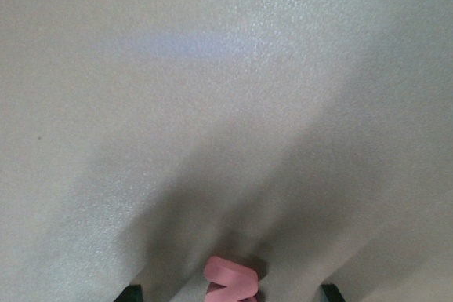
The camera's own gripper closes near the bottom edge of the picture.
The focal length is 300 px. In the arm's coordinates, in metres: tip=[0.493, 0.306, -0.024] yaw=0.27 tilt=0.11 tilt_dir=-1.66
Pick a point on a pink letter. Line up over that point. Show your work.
Pink letter: pixel (231, 296)
Spot straight below the gripper: (232, 288)
Gap right in the picture ~ 0.003 m
Gap up in the picture ~ 0.013 m, after correcting for the viewing angle (in raw pixels, the point is below the landing spot)
Picture right, in the arm's axes = (cos(yaw), sin(yaw)) = (cos(0.27), sin(0.27)) = (0.964, 0.267)
Picture up, in the arm's axes = (-sin(yaw), cos(yaw)) = (-0.267, 0.964)
Move = gap right * picture right + gap up * picture up = 0.003 * (0.964, 0.267) + 0.013 * (-0.267, 0.964) = (-0.001, 0.013) m
Target = tip + move = (0.493, 0.306) + (-0.001, 0.013) = (0.492, 0.319) m
Distance to move = sqrt((-0.001)**2 + 0.013**2) = 0.013 m
Lined up before moving (within 0.02 m)? 0.013 < 0.02, so yes
